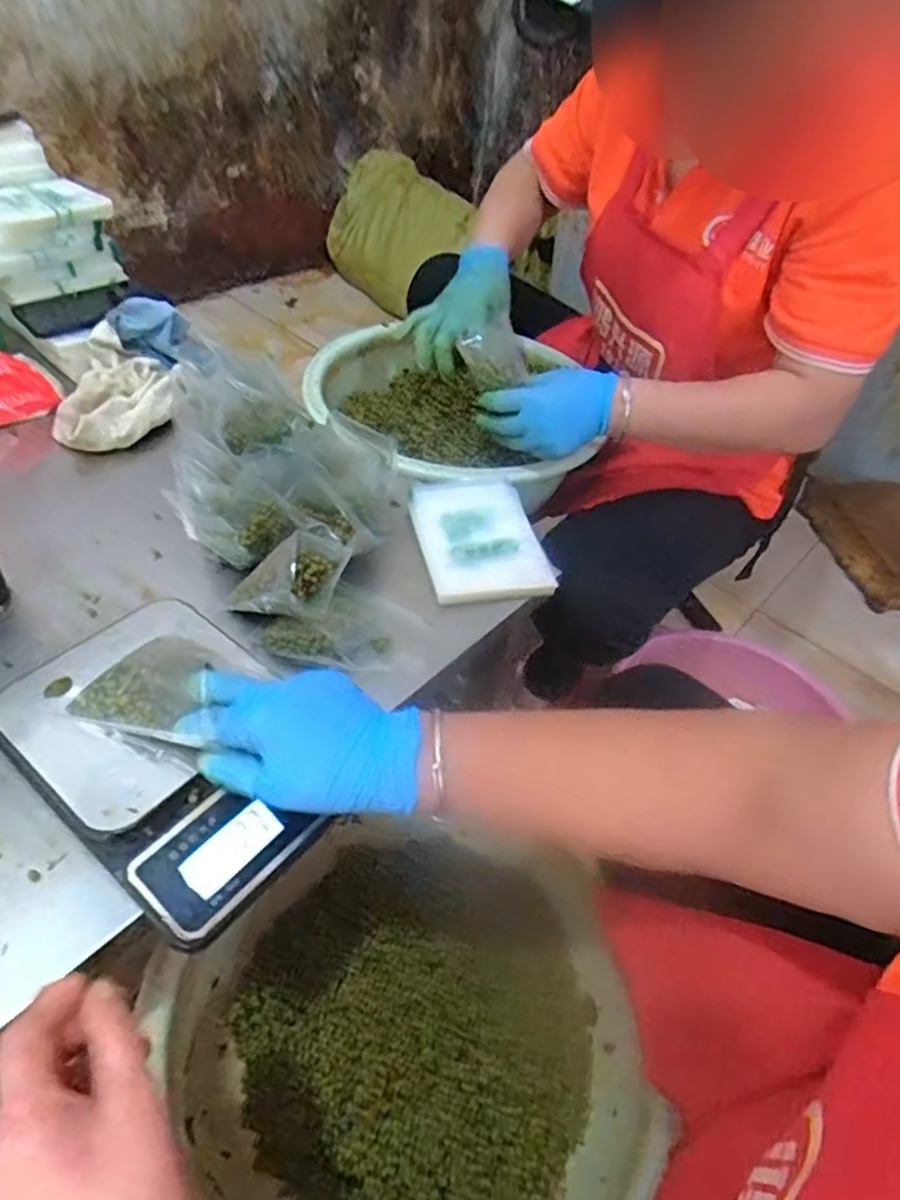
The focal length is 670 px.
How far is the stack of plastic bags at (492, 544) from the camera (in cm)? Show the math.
Edge pixels: (412, 488), (553, 593)
Physical size ~ 17.2 cm
Size in pixels = sqrt((553 - 412)**2 + (593 - 488)**2) = 176 px
Distance = focal length * physical size / size in pixels = 670 * 17.2 / 176 = 65.5 cm
